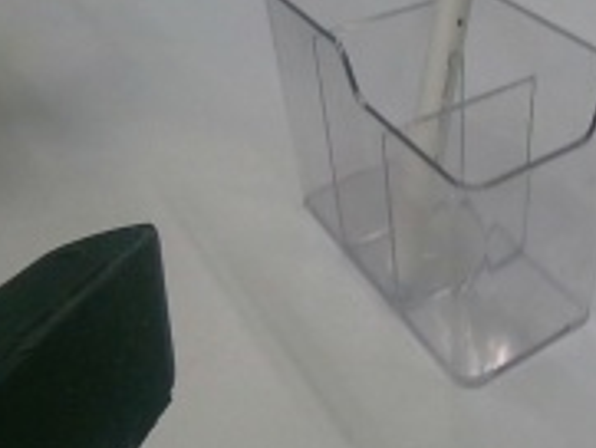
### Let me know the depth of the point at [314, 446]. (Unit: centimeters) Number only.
23.1

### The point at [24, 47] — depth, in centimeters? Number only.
47.1

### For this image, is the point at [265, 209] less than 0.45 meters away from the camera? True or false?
True

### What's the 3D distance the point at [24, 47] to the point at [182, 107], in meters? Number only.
0.133

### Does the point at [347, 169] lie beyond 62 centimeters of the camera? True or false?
False

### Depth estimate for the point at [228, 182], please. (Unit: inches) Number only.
13.5

